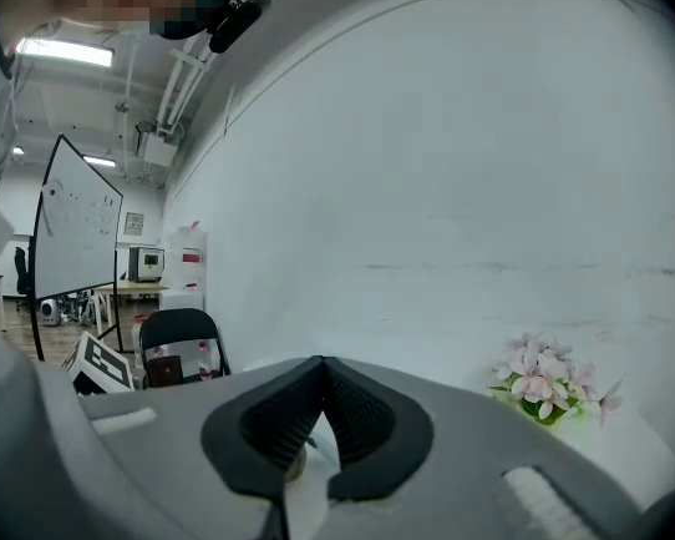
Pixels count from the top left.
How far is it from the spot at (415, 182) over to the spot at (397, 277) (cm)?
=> 22.3cm
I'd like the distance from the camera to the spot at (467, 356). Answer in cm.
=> 33.1cm
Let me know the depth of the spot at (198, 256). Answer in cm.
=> 112.1cm
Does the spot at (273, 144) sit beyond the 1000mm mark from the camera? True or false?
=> false
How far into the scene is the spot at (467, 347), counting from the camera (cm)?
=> 33.3cm
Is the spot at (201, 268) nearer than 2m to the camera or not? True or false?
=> true
